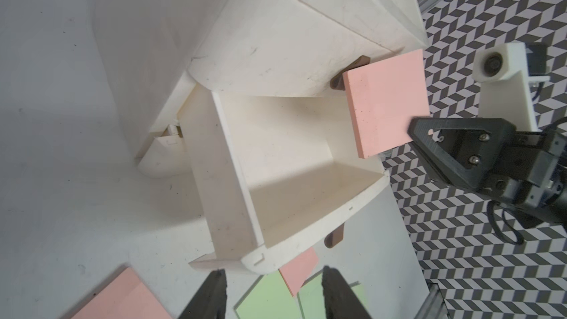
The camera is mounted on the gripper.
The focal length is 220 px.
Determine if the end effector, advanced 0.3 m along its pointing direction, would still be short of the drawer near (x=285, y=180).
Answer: No
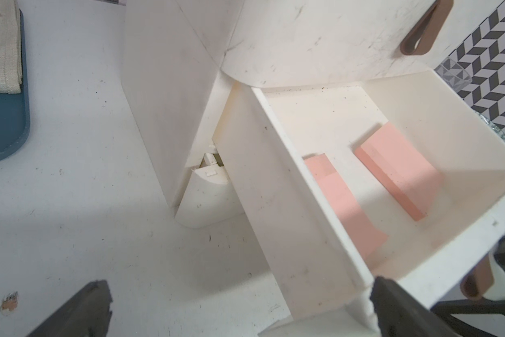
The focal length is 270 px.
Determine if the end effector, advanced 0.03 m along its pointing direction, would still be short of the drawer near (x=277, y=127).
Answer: Yes
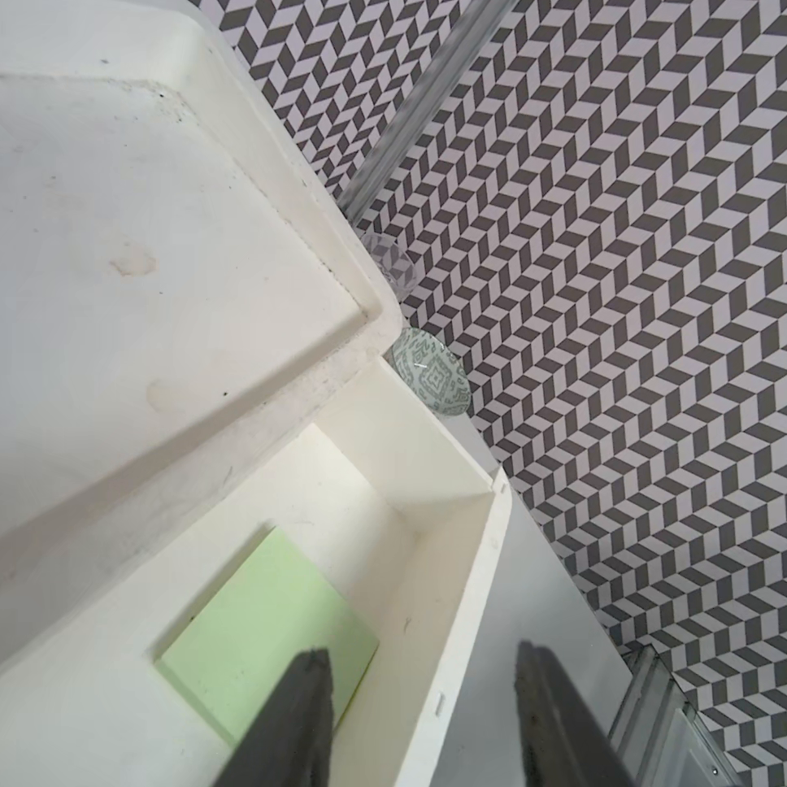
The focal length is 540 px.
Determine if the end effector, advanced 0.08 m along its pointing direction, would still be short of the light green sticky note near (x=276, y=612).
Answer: Yes
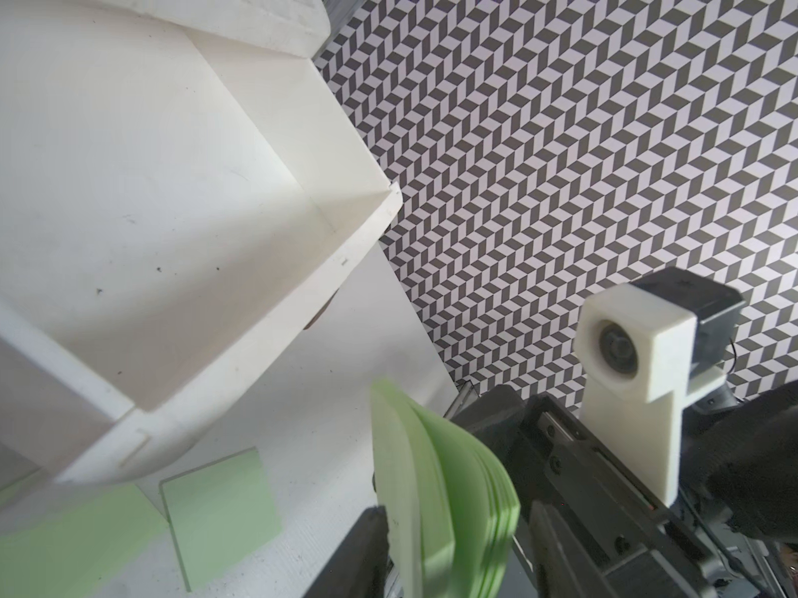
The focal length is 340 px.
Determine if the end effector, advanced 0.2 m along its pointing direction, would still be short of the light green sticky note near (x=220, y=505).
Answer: No
